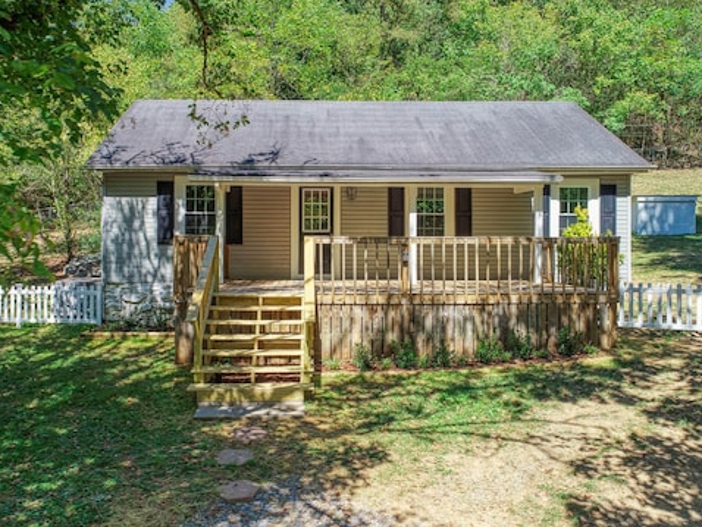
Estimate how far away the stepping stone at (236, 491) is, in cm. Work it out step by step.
Edges: (219, 492), (259, 489)
Physical span ≈ 36.1 cm
Span in pixels = √((259 - 219)² + (492 - 489)²) = 40 px
Focal length ≈ 610 px
Distance = focal length · physical span / span in pixels = 610 · 36.1 / 40 = 550.5 cm
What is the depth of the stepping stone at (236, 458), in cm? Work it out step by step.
Edges: (216, 456), (253, 457)
Physical span ≈ 38.1 cm
Span in pixels = √((253 - 216)² + (457 - 456)²) = 37 px
Distance = focal length · physical span / span in pixels = 610 · 38.1 / 37 = 628.1 cm
